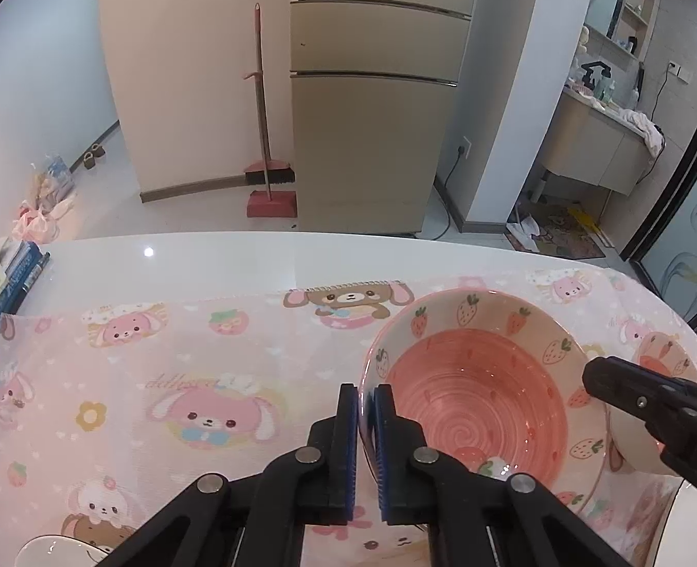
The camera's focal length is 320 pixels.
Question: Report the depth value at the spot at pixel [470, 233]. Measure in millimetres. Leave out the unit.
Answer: 1439

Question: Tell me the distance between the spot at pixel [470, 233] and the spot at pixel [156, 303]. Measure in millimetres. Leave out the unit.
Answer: 1449

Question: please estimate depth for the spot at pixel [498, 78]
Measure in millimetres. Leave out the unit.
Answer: 945

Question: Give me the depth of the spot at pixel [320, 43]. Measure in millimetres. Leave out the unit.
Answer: 706

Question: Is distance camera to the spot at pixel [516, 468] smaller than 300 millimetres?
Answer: Yes

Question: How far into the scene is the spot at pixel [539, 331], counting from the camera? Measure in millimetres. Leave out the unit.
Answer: 144

